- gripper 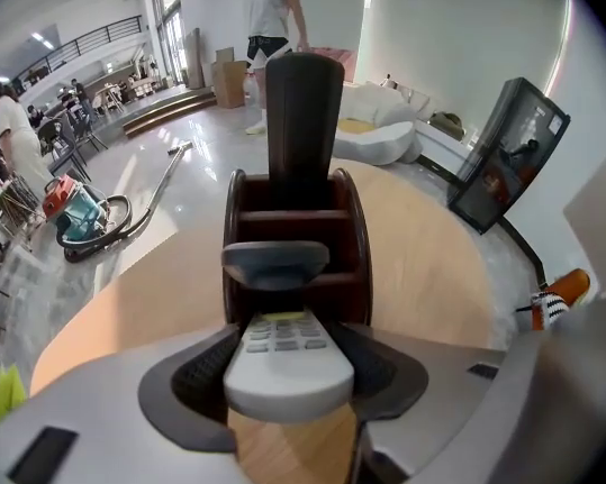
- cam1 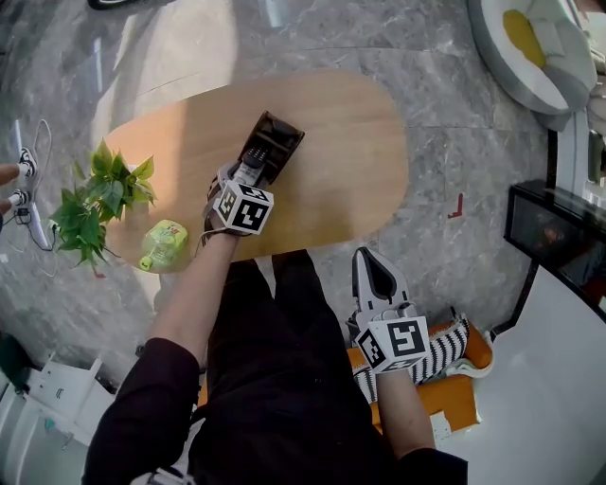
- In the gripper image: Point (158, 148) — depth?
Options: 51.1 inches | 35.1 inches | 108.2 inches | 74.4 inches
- 51.1 inches
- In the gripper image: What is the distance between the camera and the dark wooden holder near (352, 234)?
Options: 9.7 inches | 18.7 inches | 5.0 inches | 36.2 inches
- 5.0 inches
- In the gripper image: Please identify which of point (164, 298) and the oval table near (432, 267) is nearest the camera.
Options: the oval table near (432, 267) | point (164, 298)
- point (164, 298)
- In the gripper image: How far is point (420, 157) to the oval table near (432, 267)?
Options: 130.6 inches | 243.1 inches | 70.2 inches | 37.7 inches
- 70.2 inches
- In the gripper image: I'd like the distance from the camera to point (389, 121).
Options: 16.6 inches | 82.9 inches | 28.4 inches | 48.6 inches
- 48.6 inches
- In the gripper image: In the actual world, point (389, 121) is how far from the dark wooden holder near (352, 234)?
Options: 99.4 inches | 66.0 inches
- 66.0 inches
